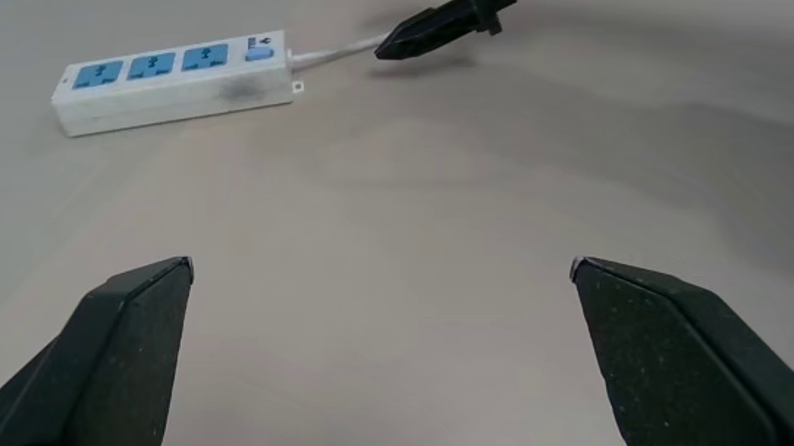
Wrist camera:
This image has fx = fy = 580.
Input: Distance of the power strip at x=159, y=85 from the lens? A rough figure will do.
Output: Around 39 centimeters.
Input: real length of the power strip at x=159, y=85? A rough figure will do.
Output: My estimate is 16 centimeters.
